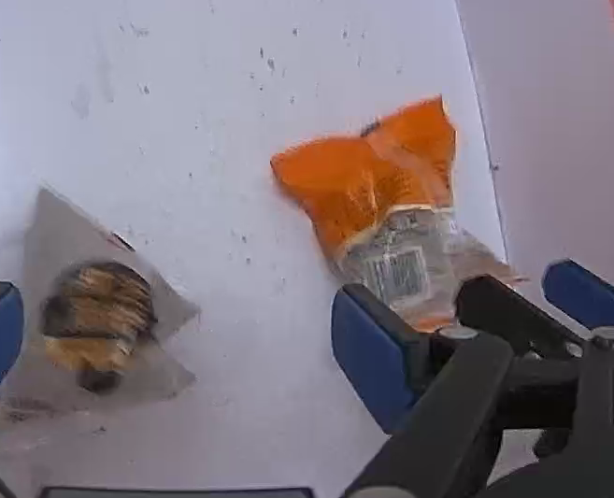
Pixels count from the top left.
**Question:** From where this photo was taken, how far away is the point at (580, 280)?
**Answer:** 26.2 cm

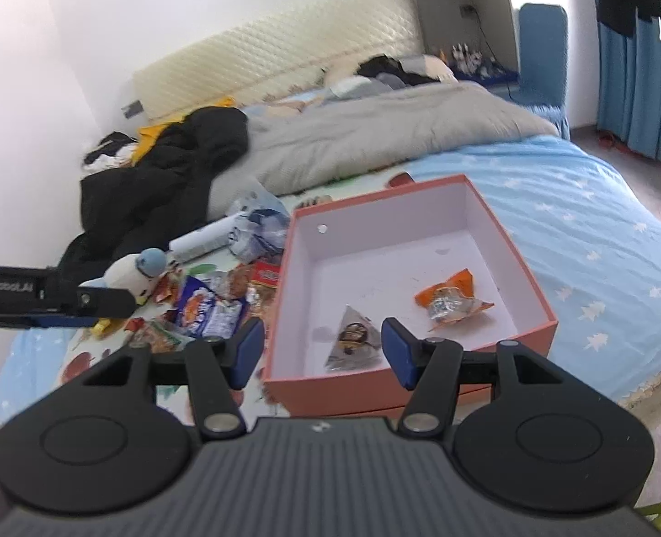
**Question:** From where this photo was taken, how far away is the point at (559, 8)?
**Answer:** 91.0 cm

